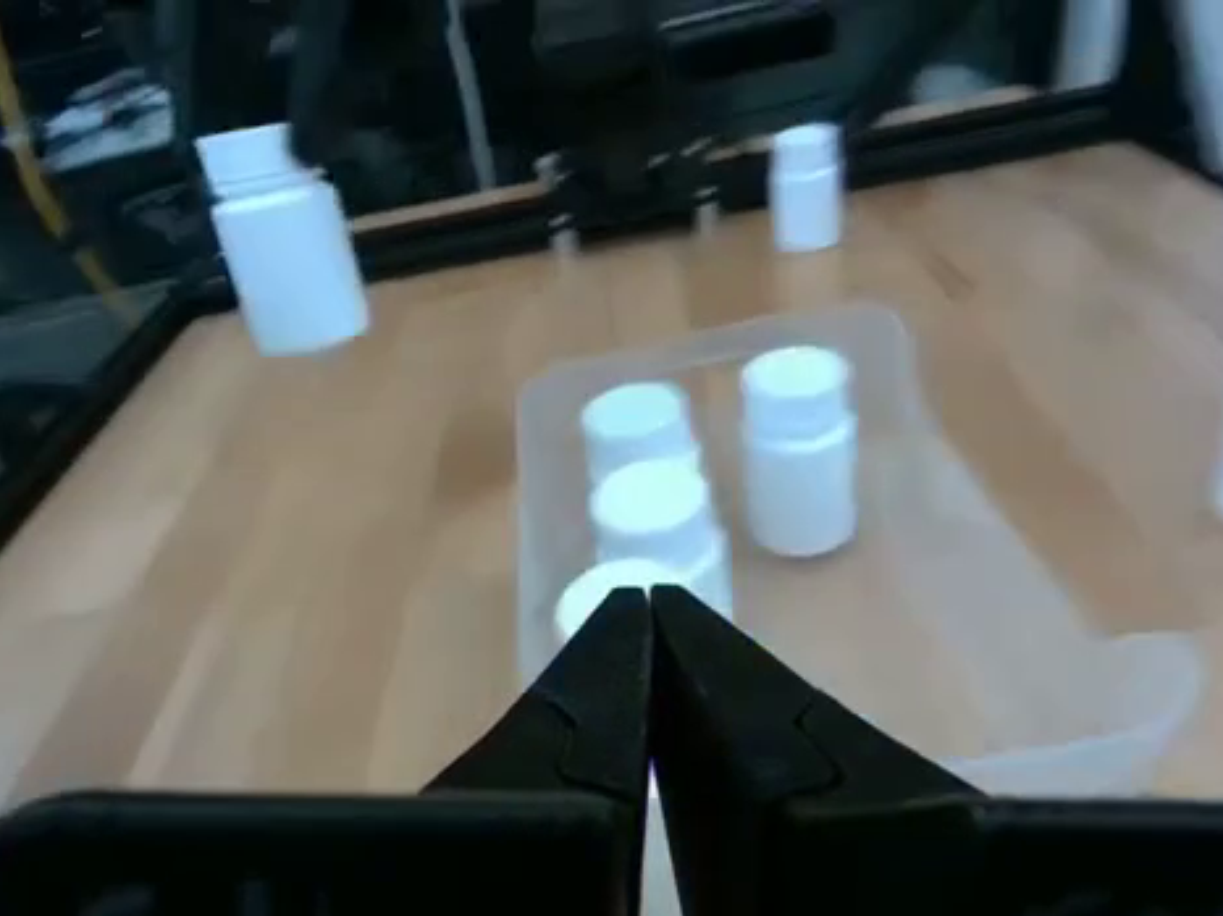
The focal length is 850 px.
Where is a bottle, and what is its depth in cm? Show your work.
Pixel: (282, 227)
Edge pixels: (253, 128), (314, 351)
Apparent span = sqrt((314 - 253)**2 + (351 - 128)**2) = 231 px
True span ~ 7.0 cm
Depth = focal length * true span / apparent span = 850 * 7.0 / 231 = 25.8 cm
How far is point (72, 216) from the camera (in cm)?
184.8
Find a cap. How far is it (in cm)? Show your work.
Pixel: (793, 379)
Edge pixels: (744, 392), (846, 392)
Apparent span = 846 - 744 = 102 px
True span ~ 3.5 cm
Depth = focal length * true span / apparent span = 850 * 3.5 / 102 = 29.2 cm
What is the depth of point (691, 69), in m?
0.94
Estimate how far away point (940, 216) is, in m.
0.56
